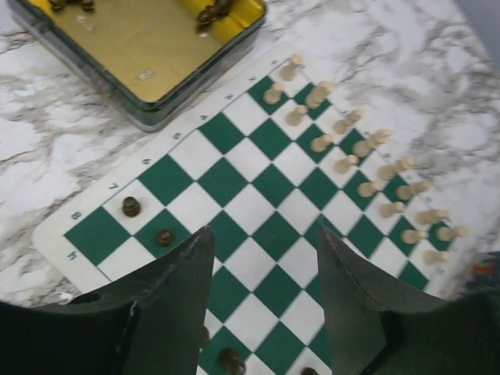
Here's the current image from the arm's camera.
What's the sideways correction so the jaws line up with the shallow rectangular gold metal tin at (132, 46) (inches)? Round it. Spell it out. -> Five inches left.
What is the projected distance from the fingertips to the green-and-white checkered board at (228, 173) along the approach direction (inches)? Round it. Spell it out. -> Six inches.
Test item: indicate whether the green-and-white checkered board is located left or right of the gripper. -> Left.
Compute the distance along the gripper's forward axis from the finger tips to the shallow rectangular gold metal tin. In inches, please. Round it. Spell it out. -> Ten inches.
